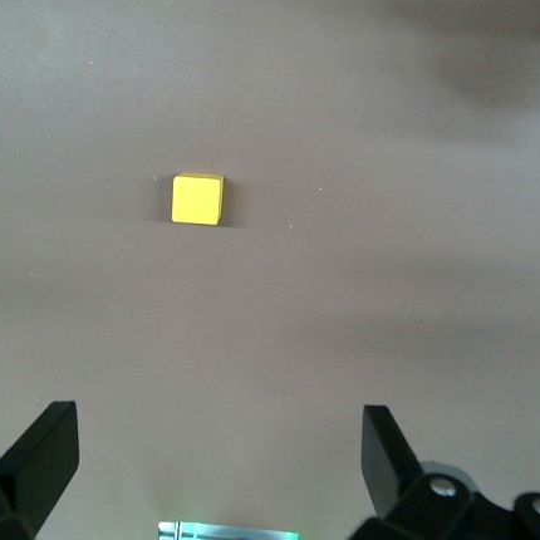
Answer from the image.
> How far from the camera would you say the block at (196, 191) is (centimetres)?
51.6 centimetres.
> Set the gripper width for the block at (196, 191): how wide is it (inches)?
2.0 inches.
